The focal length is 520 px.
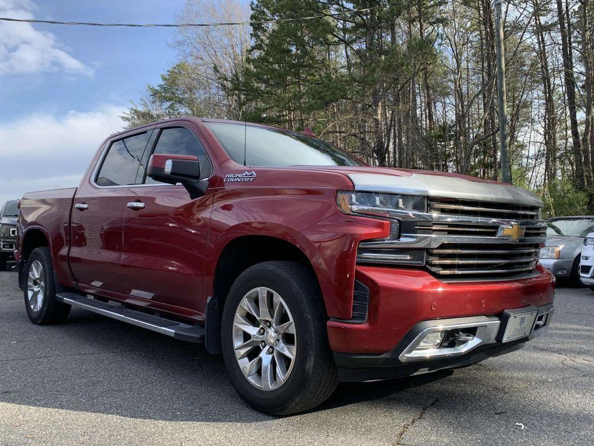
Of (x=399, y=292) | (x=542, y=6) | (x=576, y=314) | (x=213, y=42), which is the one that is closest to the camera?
(x=399, y=292)

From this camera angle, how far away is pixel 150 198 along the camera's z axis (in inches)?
159

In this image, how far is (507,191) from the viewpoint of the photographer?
3.21 meters

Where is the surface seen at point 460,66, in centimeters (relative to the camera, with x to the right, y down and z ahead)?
(650, -623, 2068)

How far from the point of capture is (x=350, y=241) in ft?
8.64

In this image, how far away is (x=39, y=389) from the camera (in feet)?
11.5

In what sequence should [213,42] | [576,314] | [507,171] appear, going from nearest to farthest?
[576,314] < [507,171] < [213,42]

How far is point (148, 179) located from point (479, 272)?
2.72 metres

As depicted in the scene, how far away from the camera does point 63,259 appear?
17.1 feet

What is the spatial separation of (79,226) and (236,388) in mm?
2662

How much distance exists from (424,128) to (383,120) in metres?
1.87

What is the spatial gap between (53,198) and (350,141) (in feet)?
65.7

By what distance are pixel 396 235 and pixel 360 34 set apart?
20492 mm

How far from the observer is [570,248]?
964 centimetres

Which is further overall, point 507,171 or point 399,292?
point 507,171

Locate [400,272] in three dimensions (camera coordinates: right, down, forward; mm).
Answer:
(528, 254, 2652)

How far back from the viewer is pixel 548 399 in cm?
334

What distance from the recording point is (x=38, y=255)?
5695 mm

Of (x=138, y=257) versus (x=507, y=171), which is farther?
(x=507, y=171)

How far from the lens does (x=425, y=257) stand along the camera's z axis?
2702 mm

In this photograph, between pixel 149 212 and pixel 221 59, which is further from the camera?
pixel 221 59

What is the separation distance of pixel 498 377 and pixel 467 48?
19.3 metres

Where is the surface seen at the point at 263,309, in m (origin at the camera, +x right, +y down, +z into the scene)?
(-0.20, 0.51, 3.04)
